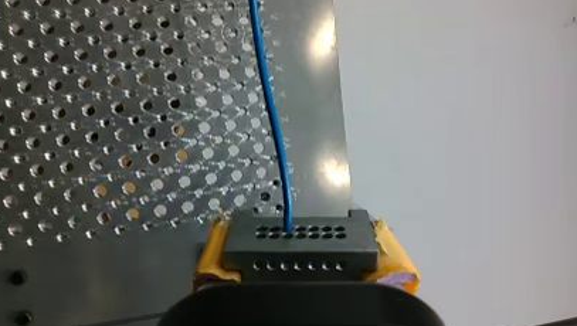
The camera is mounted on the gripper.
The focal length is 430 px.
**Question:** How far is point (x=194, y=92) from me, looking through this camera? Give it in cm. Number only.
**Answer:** 32.7

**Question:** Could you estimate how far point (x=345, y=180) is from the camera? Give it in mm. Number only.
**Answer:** 350

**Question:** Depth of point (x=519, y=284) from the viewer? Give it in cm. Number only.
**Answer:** 42.1

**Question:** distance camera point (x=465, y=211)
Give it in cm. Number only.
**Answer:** 40.4

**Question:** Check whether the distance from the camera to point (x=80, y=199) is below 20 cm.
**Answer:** nope

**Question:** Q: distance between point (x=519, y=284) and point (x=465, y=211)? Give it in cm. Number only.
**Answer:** 9.8

